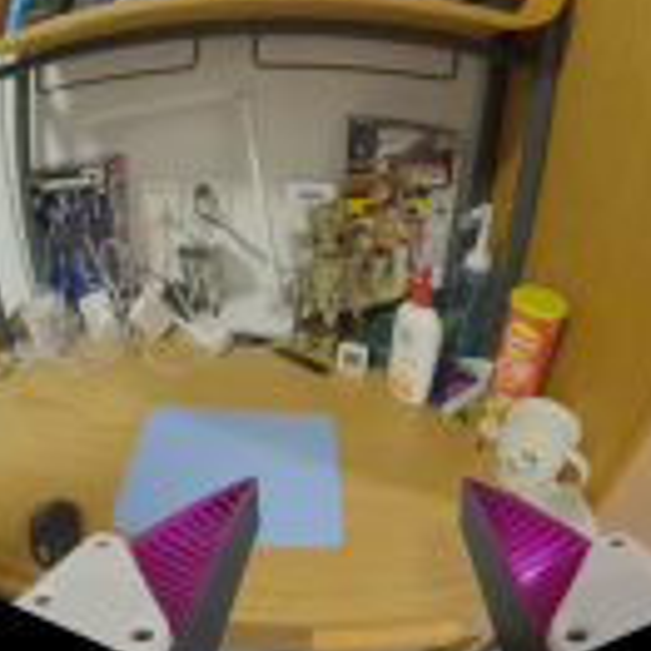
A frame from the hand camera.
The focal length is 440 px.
Looking through the camera, pixel (335, 464) is about 522mm away.
The depth at pixel (116, 52) is 600mm.
Looking through the camera, pixel (320, 648) is about 338mm away.
Out of pixel (499, 400) and pixel (583, 464), the one further from the camera is pixel (499, 400).
In camera coordinates, pixel (191, 360) has a depth of 695mm.
The camera sees pixel (280, 176) at a depth of 750mm.
The straight-line distance between pixel (191, 360) and pixel (583, 464) is 596mm.
